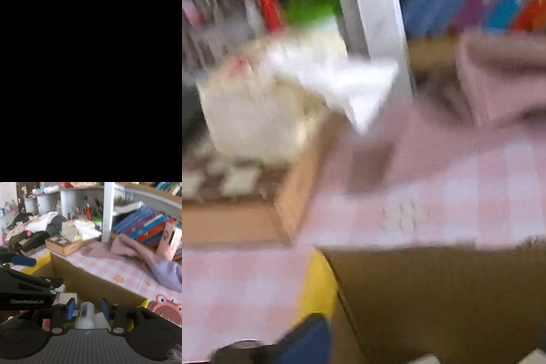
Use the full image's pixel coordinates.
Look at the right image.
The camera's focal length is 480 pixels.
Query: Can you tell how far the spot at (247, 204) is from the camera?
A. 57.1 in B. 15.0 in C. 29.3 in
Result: B
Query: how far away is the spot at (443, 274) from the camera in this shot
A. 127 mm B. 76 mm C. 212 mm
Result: C
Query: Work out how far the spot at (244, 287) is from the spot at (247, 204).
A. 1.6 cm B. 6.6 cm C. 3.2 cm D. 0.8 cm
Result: B
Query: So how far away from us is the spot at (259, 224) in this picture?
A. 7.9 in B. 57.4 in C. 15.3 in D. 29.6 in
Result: C
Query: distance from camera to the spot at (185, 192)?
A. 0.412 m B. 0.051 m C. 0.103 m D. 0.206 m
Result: A
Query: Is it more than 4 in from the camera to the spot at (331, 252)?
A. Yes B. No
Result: A
